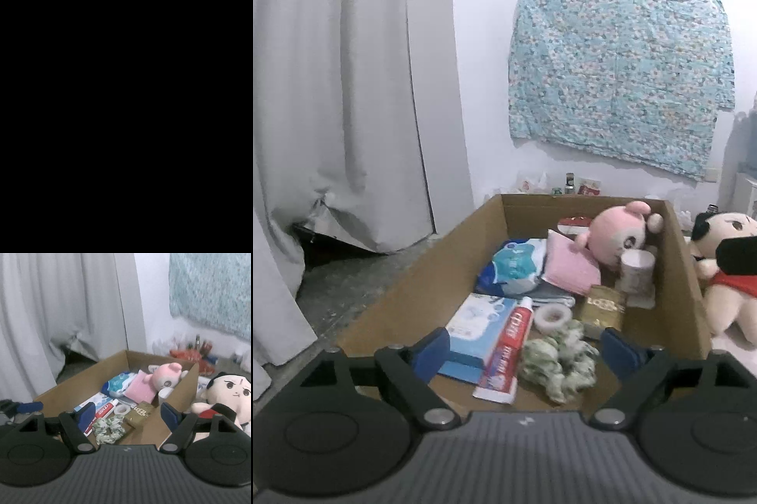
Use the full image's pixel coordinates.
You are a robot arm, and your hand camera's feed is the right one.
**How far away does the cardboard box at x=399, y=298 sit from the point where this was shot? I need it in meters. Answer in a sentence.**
From the viewpoint of this photo, the cardboard box at x=399, y=298 is 0.287 m away.

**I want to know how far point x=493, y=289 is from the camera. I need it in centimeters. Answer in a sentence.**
From the viewpoint of this photo, point x=493, y=289 is 40.1 cm away.

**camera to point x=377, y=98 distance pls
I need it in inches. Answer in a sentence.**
Point x=377, y=98 appears at a camera distance of 52.9 in.

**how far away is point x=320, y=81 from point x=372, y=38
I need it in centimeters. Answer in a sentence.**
The straight-line distance between point x=372, y=38 and point x=320, y=81 is 36.5 cm.

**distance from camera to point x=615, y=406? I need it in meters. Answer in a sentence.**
The camera is separated from point x=615, y=406 by 0.060 m.

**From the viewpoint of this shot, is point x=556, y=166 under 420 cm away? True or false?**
True.

